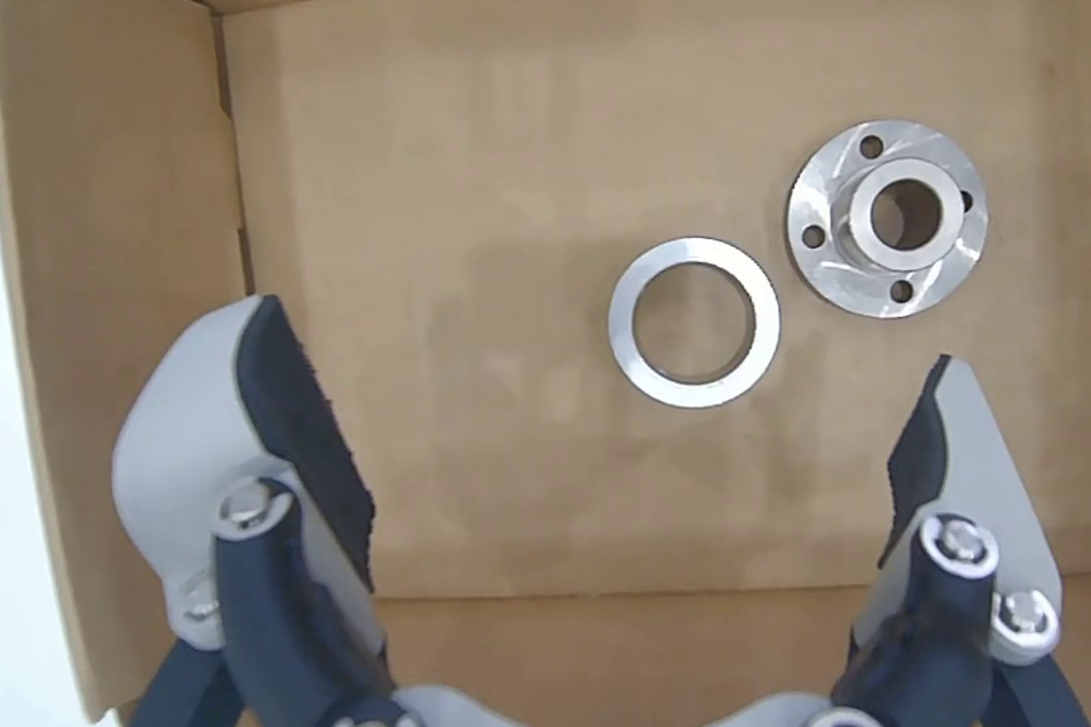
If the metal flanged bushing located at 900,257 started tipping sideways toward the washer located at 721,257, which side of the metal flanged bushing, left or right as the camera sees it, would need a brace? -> Left
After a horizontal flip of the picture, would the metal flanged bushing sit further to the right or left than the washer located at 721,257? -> Left
